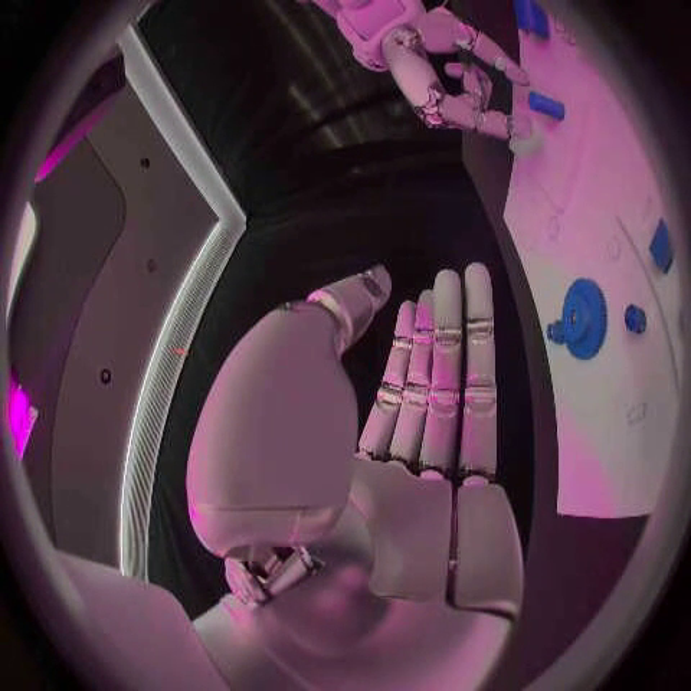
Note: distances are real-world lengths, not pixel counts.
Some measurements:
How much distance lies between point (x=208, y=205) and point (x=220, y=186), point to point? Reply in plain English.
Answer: Roughly 0.7 ft in a straight line.
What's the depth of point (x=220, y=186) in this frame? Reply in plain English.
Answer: Around 4.4 ft.
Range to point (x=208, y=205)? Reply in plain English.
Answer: I'd estimate 4.3 ft.
